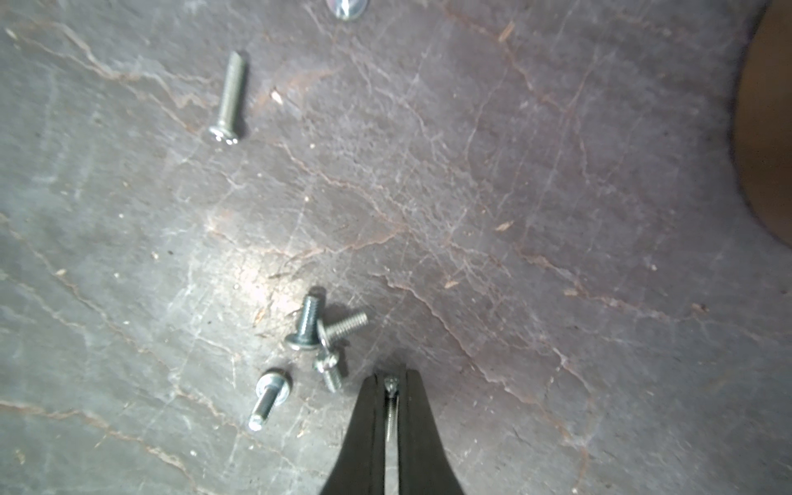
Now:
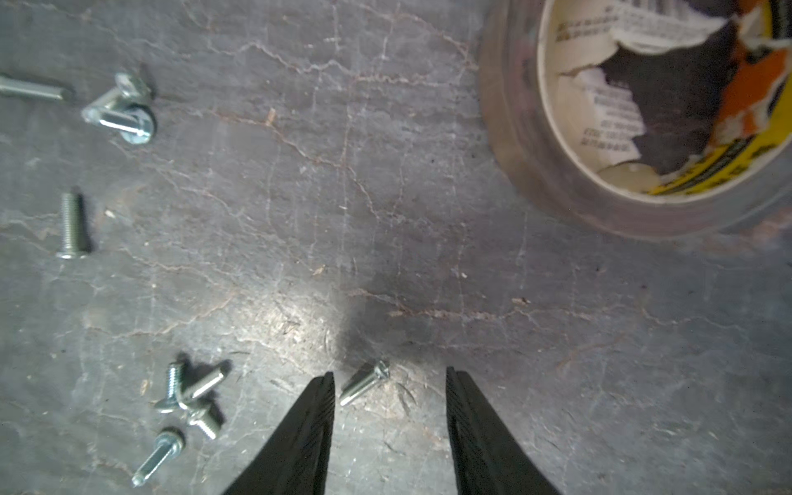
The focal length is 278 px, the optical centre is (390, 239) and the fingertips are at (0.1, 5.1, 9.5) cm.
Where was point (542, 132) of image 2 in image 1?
out of view
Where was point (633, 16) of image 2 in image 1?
out of view
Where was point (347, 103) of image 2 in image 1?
[598, 41]
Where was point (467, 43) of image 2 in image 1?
[747, 10]
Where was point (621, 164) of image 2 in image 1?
out of view
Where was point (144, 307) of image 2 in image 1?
[287, 222]
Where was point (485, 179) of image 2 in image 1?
[712, 168]
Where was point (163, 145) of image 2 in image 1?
[369, 29]
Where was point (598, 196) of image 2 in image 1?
out of view
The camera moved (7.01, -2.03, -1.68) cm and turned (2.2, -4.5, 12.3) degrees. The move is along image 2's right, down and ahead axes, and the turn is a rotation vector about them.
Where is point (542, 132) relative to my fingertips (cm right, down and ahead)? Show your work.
Match in image 1: out of view, so can't triangulate
Depth by eye ≈ 7.9 cm
Right of the camera ≈ 4.4 cm
Down from the camera ≈ -2.8 cm
From the fingertips = (right, down, depth) - fingertips = (4.4, -2.8, 7.9) - (0.1, 5.1, 9.5) = (4.3, -7.9, -1.6) cm
Between the fingers? no
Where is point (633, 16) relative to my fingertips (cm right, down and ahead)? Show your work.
Match in image 1: out of view, so can't triangulate
Depth by eye ≈ 8.3 cm
Right of the camera ≈ 7.4 cm
Down from the camera ≈ -6.3 cm
From the fingertips = (right, down, depth) - fingertips = (7.4, -6.3, 8.3) - (0.1, 5.1, 9.5) = (7.3, -11.4, -1.2) cm
Between the fingers? no
